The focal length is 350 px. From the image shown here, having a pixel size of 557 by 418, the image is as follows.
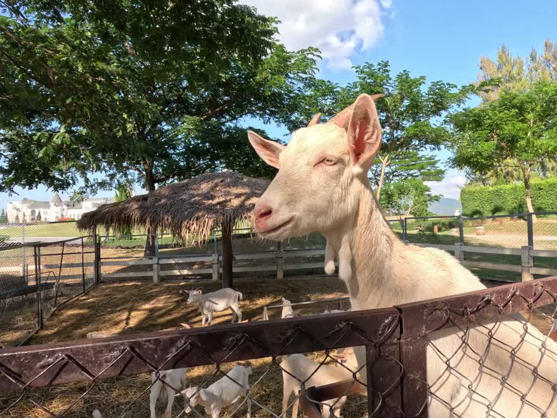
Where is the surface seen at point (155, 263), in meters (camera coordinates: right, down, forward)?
(-3.68, 1.66, 10.96)

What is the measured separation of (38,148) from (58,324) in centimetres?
391

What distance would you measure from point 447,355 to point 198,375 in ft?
12.9

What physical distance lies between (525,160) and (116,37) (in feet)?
64.6

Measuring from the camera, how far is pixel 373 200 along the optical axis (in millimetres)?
1539

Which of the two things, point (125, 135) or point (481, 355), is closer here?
point (481, 355)

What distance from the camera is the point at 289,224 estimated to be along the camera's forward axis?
133cm

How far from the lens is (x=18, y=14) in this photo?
13.9 feet

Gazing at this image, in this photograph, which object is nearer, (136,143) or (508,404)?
(508,404)

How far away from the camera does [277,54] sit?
13.9m

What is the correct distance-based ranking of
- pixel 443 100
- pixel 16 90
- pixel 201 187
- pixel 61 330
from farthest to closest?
pixel 443 100
pixel 201 187
pixel 61 330
pixel 16 90

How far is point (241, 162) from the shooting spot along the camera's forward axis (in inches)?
515

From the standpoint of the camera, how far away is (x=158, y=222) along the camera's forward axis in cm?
758

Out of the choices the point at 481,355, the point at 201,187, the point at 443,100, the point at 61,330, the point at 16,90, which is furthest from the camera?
the point at 443,100

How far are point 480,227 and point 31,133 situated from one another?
70.3 ft

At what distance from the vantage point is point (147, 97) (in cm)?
815

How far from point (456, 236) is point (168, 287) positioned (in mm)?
15432

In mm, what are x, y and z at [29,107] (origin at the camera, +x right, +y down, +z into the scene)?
(-3218, -1320, 4852)

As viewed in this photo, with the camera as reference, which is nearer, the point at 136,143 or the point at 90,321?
the point at 136,143

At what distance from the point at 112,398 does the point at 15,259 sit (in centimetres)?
1083

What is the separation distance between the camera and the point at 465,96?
51.7ft

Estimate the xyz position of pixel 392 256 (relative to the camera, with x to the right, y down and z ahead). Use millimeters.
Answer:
(500, 209, 1495)

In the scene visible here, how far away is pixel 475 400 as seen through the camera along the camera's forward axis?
1221 mm
